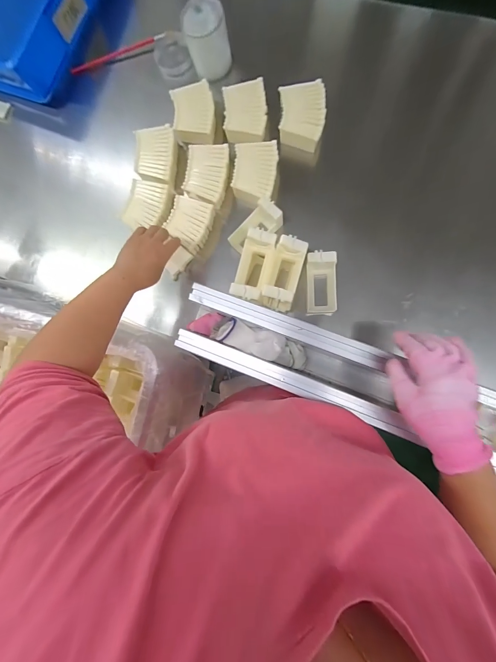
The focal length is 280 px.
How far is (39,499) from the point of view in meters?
0.169

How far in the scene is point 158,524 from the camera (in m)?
0.171

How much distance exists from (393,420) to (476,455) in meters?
0.096

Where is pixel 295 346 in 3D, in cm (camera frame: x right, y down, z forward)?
(7.9, 2.6, 46.7)

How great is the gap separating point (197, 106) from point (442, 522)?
744 mm

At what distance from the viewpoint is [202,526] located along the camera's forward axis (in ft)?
0.598

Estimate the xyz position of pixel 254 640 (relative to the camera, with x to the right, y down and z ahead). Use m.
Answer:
(0.003, 0.162, 0.147)

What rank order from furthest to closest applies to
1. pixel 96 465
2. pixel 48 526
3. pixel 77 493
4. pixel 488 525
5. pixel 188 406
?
pixel 188 406 > pixel 488 525 > pixel 96 465 > pixel 77 493 > pixel 48 526

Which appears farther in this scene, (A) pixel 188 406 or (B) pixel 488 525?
(A) pixel 188 406

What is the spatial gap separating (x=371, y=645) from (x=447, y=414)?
218 mm

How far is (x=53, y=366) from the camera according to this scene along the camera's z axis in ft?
0.935

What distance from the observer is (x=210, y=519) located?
18.8 cm

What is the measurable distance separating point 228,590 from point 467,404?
0.951 feet

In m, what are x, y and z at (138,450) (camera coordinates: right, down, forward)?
(-0.092, 0.100, 0.235)

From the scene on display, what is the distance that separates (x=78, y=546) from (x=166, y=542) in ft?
0.153

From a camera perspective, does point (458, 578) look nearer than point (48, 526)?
No

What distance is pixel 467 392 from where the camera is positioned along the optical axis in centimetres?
30.2

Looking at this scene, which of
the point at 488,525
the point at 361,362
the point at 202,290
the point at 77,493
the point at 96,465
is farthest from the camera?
the point at 202,290

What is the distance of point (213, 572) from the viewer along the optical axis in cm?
16.4

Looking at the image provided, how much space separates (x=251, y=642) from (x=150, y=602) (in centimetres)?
5.7

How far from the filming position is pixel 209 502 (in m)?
0.197

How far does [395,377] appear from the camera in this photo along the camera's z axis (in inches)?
13.24

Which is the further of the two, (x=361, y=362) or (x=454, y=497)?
(x=361, y=362)
